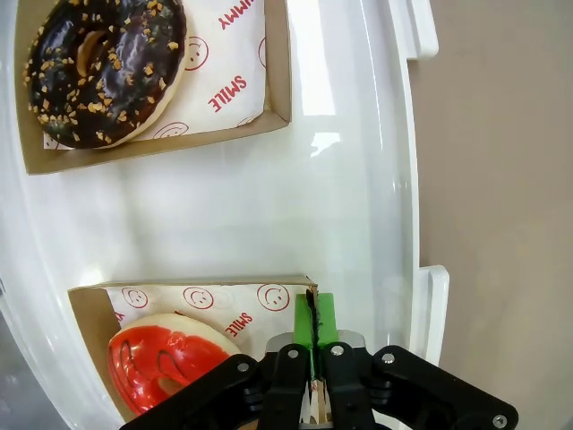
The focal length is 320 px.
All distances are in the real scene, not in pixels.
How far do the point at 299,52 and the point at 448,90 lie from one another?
0.080 metres

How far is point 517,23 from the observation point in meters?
0.130

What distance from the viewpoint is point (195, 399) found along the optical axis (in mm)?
85

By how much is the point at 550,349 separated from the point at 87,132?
34.4cm

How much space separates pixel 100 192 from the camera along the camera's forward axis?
16.2 cm

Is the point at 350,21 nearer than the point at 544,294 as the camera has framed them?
Yes

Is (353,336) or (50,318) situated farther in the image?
(50,318)

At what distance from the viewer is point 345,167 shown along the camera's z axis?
0.490ft

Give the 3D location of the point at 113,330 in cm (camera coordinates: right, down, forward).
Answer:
(-11.1, 7.1, 18.0)

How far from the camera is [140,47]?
11.2 cm

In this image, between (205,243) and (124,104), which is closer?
(124,104)

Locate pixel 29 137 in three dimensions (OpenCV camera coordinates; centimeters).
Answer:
(-13.6, -4.3, 13.0)

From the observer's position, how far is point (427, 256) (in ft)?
0.555

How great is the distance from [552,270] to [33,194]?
354 mm

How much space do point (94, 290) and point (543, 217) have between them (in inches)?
11.18

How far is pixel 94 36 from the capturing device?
117mm

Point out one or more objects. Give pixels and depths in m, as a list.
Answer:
- cardboard tray (192, 289): 0.170 m
- red-glazed donut (165, 358): 0.154 m

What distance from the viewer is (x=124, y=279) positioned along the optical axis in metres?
0.177
